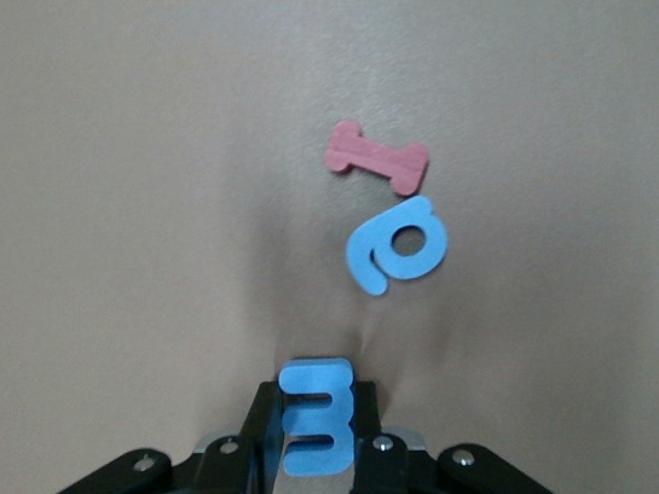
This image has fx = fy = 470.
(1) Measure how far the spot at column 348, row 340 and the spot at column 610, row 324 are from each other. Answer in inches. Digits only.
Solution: 3.4
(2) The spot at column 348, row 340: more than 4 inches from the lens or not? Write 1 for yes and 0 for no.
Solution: 1
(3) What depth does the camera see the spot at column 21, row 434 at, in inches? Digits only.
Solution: 7.2
